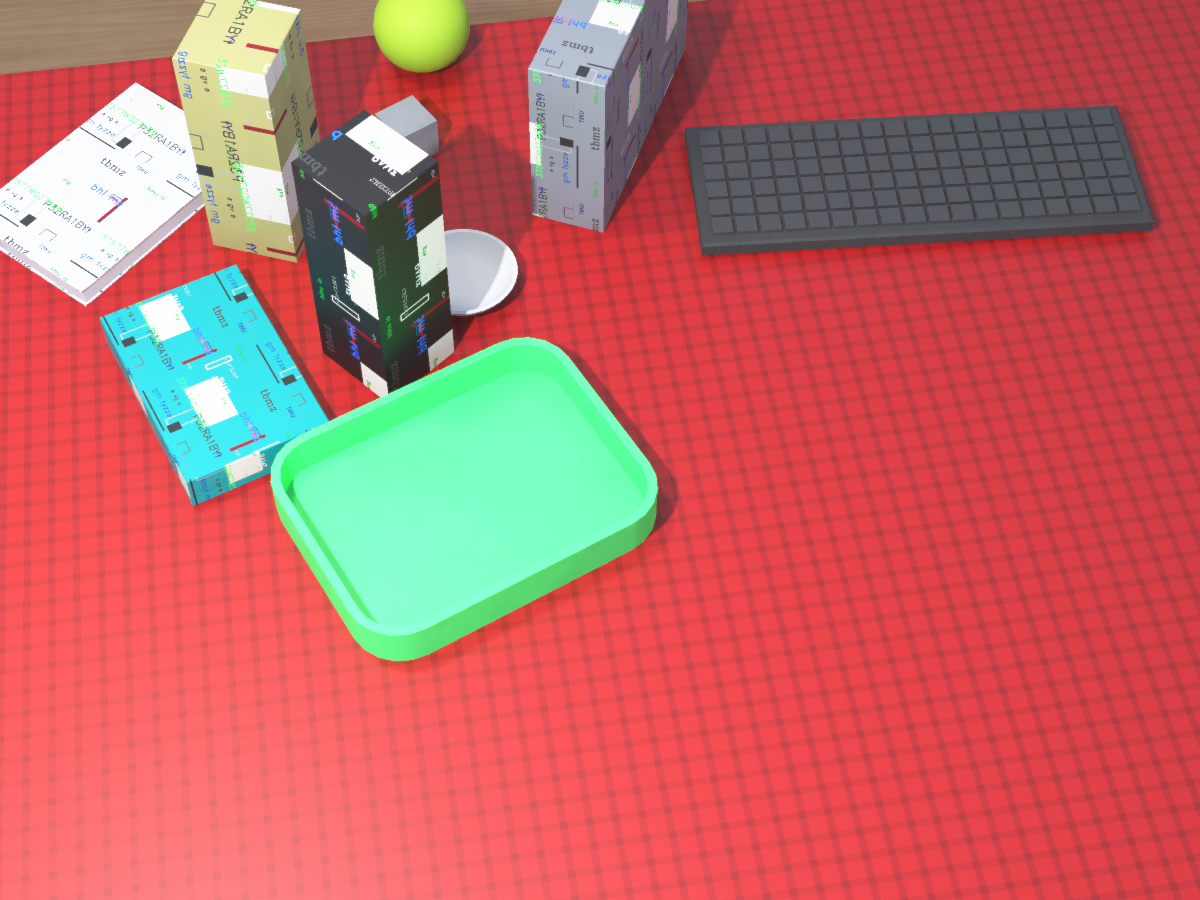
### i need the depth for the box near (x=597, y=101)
around 1.47m

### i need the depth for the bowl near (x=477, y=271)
around 1.55m

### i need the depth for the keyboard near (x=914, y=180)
around 1.59m

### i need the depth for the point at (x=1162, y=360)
around 1.51m

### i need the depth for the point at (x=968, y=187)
around 1.59m

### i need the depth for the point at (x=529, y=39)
around 1.71m

